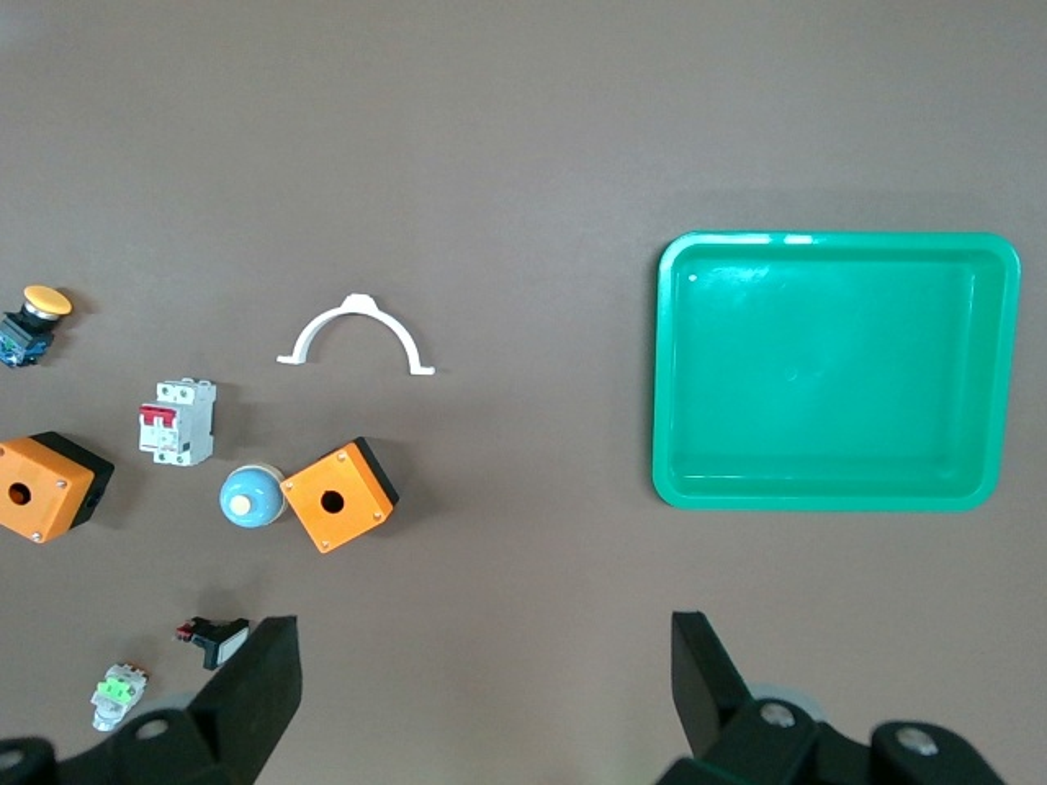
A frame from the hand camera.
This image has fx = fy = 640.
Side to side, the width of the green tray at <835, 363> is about 33.4 centimeters.
